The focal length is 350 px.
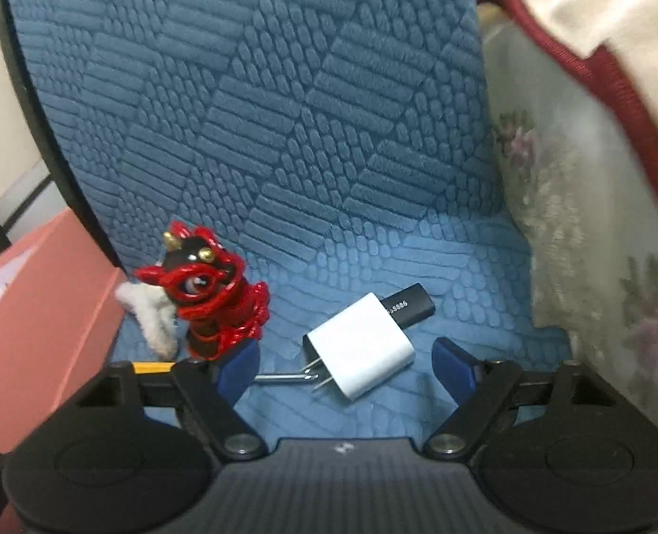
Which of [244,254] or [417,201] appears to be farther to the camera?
[244,254]

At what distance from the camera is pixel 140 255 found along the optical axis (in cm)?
30.8

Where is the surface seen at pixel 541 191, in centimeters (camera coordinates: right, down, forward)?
(10.9, -3.9, 15.3)

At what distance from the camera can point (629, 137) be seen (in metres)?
0.06

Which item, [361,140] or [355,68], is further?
[361,140]

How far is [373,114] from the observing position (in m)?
0.22

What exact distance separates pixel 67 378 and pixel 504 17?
425 mm

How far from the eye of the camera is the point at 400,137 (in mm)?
227

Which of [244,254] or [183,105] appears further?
[244,254]

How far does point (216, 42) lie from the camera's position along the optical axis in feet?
0.63

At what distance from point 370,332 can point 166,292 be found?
131 mm

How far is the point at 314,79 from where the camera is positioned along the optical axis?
20.7cm

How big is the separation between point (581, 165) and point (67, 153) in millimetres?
383

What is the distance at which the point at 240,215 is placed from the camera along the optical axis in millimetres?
274

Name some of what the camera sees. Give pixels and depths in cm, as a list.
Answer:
- black USB stick [409,305]: 21.3 cm

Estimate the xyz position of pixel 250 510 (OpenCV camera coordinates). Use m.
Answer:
(-0.012, 0.036, 0.042)

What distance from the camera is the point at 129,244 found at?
302 mm

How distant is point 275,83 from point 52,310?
10.34 inches
